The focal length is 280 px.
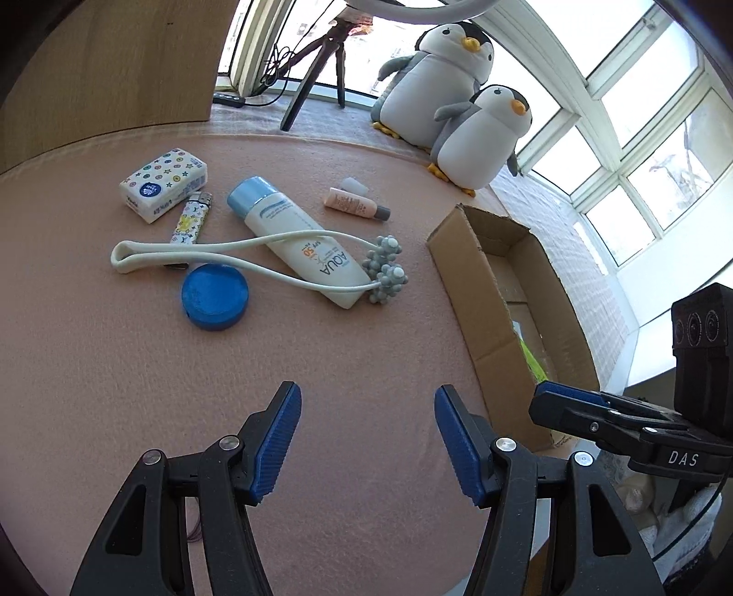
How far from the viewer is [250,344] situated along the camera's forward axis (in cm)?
18.3

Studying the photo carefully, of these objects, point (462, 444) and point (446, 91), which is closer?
point (462, 444)

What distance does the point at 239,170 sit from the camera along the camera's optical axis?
253 millimetres

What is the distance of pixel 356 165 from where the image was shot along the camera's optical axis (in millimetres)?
345

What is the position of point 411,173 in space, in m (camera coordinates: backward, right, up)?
(-0.399, 0.068, 0.216)

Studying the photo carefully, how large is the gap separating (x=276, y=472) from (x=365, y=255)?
220 mm

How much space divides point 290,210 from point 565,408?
0.239 m

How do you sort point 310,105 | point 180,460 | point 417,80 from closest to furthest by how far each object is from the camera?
point 180,460 → point 417,80 → point 310,105

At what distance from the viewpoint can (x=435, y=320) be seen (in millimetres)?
269

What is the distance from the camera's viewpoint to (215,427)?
0.147 metres

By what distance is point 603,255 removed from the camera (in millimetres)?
1059

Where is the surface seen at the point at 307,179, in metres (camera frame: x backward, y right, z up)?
(-0.290, -0.068, 0.151)

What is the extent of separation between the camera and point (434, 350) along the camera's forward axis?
25.1cm

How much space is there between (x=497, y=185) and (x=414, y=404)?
603 mm

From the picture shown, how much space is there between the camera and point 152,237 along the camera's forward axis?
0.180 metres

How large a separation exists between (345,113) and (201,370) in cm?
49.6

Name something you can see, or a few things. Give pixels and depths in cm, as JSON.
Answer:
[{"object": "massager", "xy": [390, 279], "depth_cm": 21.3}, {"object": "lighter", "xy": [190, 218], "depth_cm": 19.3}, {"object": "white cap", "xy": [355, 184], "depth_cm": 29.9}, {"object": "small bottle", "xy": [357, 206], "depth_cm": 28.0}, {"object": "blue tin", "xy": [214, 297], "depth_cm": 17.3}, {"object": "sunscreen", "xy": [298, 243], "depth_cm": 21.1}]

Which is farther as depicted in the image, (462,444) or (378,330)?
(378,330)
